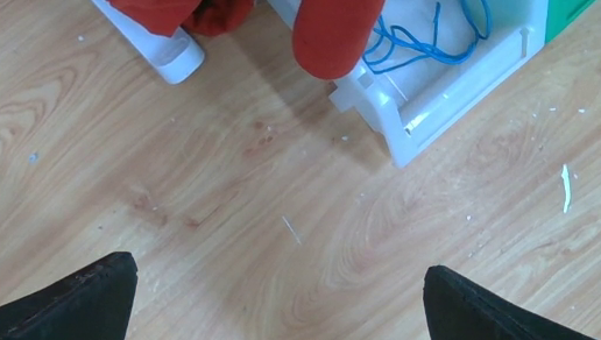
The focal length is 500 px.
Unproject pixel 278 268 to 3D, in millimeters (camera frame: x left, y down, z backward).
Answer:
(15, 67, -338)

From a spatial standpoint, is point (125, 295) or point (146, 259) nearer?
point (125, 295)

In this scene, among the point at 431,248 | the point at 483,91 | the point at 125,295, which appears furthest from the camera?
the point at 431,248

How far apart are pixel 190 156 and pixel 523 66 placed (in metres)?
0.236

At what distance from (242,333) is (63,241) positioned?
0.135 meters

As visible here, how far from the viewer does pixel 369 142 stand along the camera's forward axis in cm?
34.6

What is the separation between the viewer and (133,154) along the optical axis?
0.329 meters

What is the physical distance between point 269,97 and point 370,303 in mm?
157

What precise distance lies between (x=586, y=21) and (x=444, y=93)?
0.457ft

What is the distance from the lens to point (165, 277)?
330 mm

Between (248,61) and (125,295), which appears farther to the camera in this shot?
(248,61)

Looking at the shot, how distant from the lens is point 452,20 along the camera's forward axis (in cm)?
34.8

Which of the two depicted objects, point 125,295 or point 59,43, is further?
point 59,43

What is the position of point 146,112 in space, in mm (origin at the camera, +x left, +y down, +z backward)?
(102, -37, -330)

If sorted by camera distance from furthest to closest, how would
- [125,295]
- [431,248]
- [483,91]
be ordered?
[431,248], [483,91], [125,295]

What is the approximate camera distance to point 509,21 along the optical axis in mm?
317

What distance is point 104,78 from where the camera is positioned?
32.7 cm

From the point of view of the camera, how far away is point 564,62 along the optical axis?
36.1 centimetres

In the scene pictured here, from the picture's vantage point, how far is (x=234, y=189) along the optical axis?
336 mm

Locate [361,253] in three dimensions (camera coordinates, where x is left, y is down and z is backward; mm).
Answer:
(-42, 58, -344)

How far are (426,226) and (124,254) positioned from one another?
24.8 cm

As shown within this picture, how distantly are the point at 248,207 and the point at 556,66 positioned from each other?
234 mm

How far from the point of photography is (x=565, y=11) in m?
0.314
